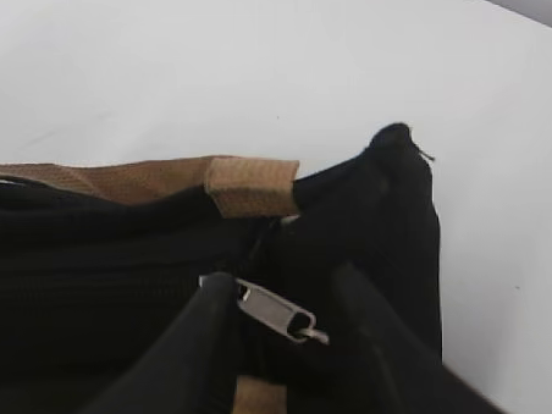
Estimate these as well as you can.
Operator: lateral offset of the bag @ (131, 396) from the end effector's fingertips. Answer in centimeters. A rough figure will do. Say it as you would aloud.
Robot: Left: two centimetres.
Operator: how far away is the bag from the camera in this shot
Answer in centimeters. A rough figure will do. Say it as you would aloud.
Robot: Eight centimetres.
